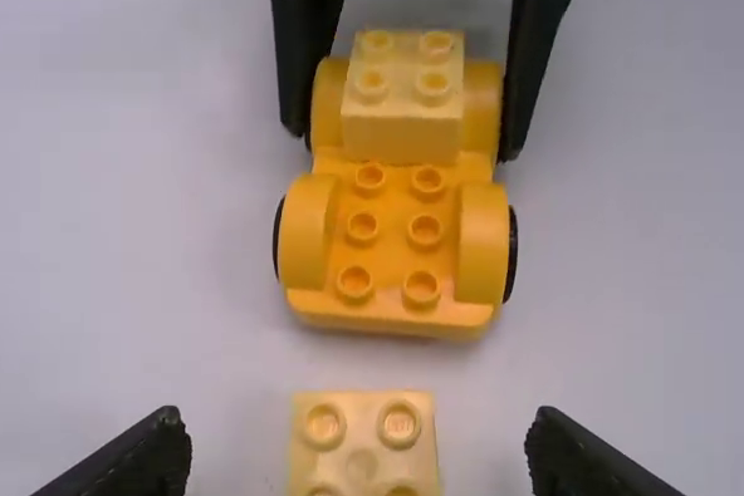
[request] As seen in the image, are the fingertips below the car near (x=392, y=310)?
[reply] Yes.
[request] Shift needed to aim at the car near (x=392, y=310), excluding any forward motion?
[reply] 9 millimetres right, then 8 millimetres up.
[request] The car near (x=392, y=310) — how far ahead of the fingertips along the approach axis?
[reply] Around 32 millimetres.
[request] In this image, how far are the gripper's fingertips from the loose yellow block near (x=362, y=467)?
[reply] Around 12 millimetres.
